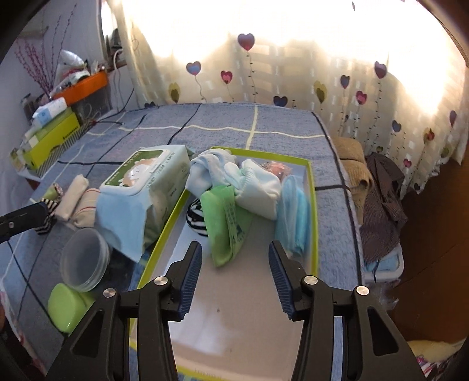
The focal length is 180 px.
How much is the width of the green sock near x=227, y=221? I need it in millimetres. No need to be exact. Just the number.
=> 52
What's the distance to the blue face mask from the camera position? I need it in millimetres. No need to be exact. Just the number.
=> 178
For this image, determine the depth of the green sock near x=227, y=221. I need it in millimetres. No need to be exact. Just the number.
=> 182
